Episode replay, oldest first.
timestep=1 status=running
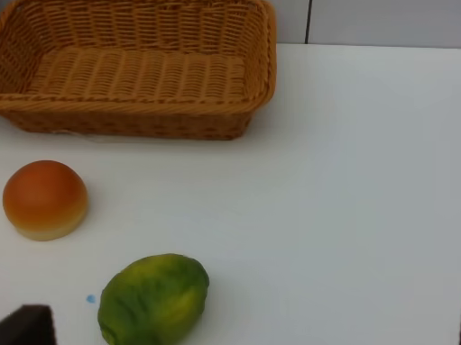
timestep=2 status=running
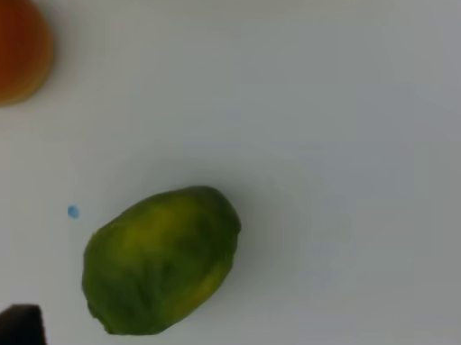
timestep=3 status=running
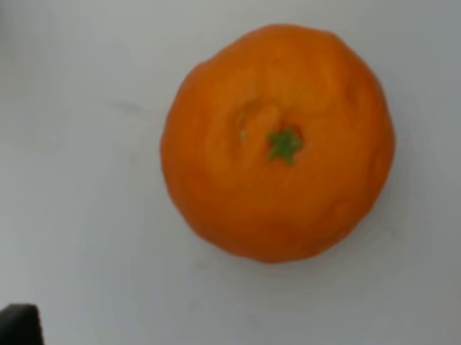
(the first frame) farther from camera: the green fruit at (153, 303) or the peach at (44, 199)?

peach

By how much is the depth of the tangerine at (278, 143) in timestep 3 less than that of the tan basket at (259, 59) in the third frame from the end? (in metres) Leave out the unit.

0.429

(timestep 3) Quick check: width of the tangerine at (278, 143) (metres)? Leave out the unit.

0.072

